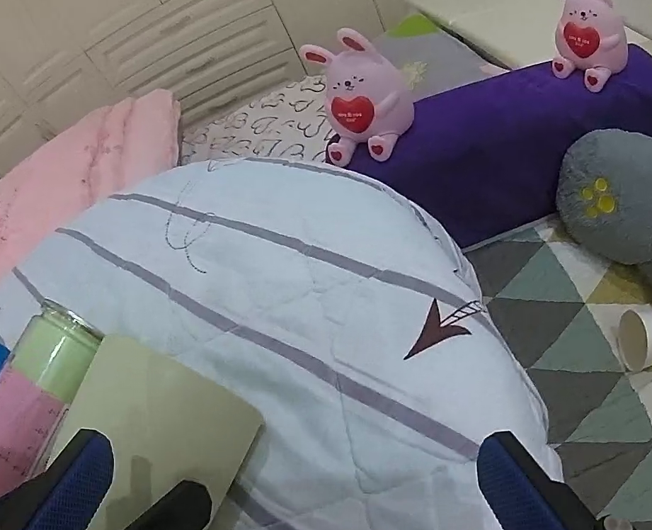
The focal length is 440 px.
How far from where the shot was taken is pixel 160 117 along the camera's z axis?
4.041ft

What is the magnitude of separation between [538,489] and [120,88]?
2.015 m

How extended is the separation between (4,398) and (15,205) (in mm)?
1144

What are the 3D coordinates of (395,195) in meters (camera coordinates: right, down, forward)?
(0.045, -0.045, 0.279)

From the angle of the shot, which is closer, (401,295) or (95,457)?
(95,457)

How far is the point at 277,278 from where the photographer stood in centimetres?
24.3

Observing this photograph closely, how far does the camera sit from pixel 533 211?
587 millimetres

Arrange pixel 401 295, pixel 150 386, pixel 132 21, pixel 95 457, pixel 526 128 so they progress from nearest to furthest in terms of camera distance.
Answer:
pixel 95 457
pixel 150 386
pixel 401 295
pixel 526 128
pixel 132 21

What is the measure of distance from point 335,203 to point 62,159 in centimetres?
119.7

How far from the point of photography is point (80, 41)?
1.455 meters

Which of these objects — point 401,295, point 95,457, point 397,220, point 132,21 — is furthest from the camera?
point 132,21

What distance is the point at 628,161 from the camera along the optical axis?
1.417ft

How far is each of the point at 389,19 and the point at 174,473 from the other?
1953mm

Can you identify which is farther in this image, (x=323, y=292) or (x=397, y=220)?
(x=397, y=220)

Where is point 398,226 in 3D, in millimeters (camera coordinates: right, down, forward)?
(41, -22, 245)

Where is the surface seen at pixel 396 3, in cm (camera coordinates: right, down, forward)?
(32.2, -113.4, 163.1)

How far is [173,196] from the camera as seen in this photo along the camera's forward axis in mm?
349

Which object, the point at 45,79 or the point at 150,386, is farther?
the point at 45,79

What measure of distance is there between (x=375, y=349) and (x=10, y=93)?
211.2 centimetres

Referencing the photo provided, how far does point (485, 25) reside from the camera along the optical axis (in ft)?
3.050

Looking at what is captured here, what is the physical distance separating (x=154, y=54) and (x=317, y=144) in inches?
40.15

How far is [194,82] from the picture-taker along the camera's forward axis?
1723mm

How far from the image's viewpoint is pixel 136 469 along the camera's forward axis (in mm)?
134
